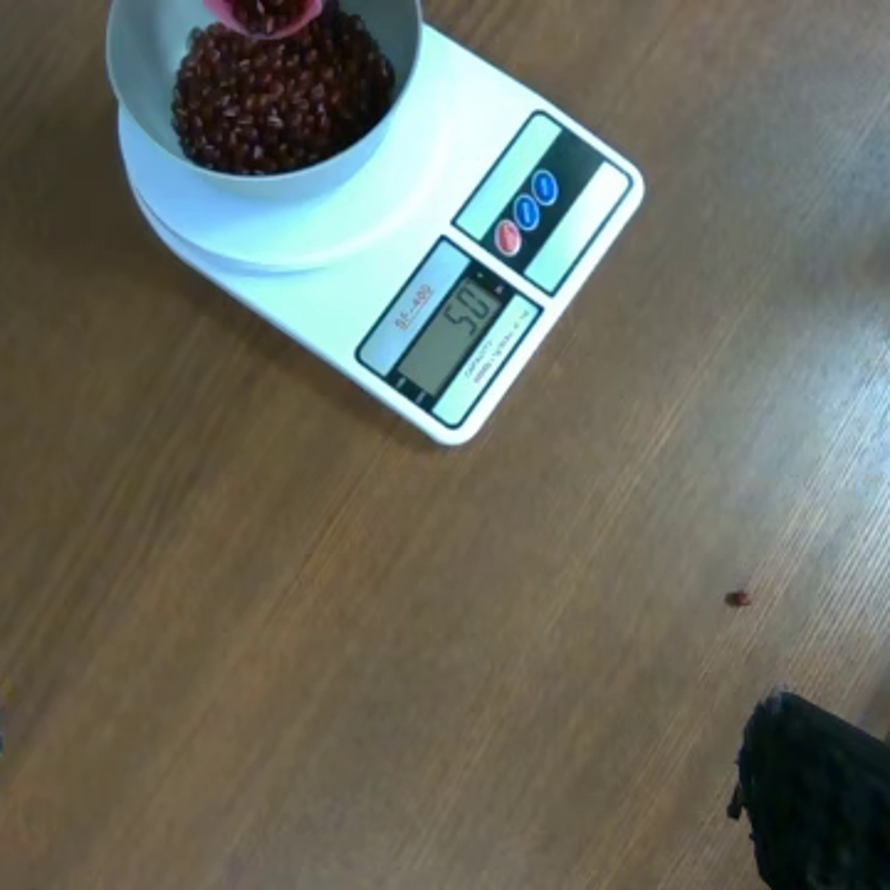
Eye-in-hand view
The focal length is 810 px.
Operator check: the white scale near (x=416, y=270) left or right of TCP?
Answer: right
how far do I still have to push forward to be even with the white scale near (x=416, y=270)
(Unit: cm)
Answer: 27.7 centimeters
